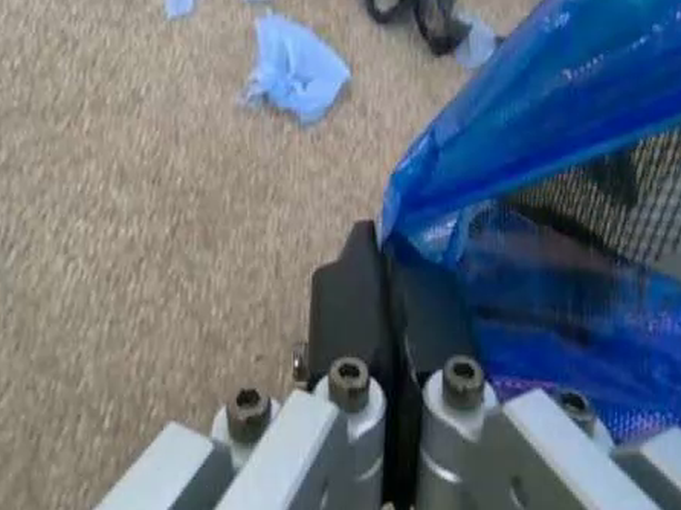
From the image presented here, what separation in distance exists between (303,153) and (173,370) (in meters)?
0.119

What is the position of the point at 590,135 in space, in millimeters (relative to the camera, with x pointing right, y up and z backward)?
(47, 17, -94)

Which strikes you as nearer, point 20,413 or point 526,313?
point 526,313

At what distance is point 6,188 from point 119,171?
0.047 meters

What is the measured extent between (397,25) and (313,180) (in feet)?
0.435

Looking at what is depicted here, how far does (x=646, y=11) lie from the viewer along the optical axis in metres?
0.086

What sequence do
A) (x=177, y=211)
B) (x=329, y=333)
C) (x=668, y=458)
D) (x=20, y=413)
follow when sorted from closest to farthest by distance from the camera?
(x=668, y=458) → (x=329, y=333) → (x=20, y=413) → (x=177, y=211)

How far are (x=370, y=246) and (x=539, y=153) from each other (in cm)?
4.5

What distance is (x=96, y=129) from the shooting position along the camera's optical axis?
0.793 ft

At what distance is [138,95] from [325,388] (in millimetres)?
213

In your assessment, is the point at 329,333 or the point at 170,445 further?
the point at 329,333

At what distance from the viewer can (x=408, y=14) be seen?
1.201 ft

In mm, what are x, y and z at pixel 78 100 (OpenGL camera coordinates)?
(-131, 58, -244)

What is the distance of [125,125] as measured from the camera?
24.8 cm

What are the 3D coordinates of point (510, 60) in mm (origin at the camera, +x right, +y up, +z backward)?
(35, 30, -101)

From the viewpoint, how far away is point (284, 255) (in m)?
0.258

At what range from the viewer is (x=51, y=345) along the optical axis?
20.0cm

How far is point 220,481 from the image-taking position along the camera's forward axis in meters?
0.077

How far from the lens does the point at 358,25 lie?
1.121ft

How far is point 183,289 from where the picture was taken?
0.230m

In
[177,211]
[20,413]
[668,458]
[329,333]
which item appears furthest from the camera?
[177,211]

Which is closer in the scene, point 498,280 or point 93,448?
point 498,280
